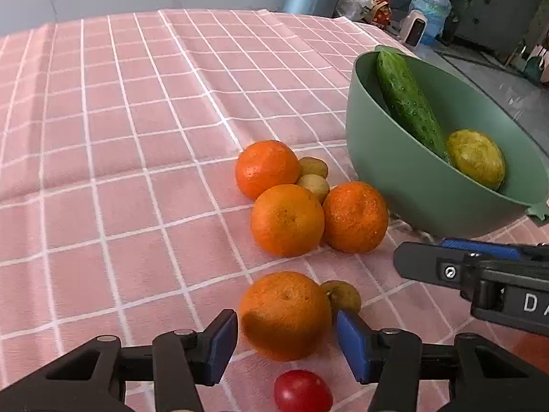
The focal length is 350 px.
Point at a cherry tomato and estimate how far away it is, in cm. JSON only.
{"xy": [302, 391], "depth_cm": 15.6}
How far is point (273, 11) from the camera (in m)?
1.594
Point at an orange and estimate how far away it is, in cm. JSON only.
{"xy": [285, 317], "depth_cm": 14.5}
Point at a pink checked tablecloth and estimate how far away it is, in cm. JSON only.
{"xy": [72, 152], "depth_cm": 22.9}
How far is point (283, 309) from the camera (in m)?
0.145
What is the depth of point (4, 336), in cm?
14.2
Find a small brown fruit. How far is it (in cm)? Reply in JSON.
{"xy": [342, 295], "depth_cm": 19.0}
